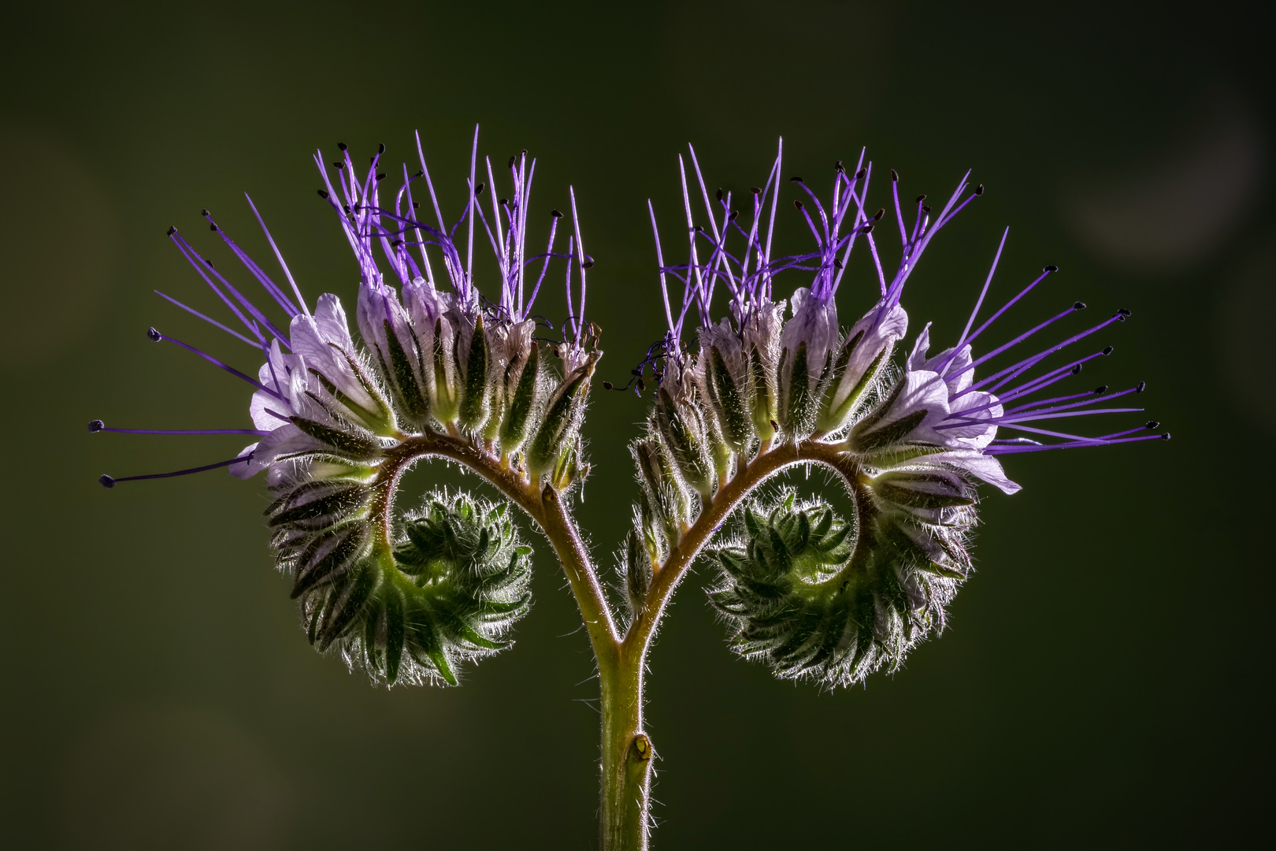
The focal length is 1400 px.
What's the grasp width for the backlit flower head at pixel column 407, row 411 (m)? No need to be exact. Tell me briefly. Maybe 0.03 meters.
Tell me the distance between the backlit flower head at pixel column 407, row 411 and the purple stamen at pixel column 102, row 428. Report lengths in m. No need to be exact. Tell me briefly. ~0.02 meters
